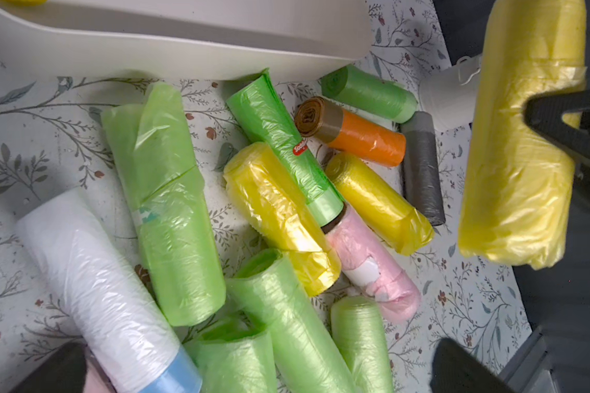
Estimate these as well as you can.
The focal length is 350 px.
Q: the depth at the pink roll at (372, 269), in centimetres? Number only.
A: 34.3
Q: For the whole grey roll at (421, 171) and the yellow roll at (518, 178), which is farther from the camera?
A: whole grey roll
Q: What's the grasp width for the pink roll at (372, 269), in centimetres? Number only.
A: 4.6
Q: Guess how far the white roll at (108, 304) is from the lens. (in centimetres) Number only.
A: 20.3
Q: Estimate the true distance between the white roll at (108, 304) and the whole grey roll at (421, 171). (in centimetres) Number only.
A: 40.2
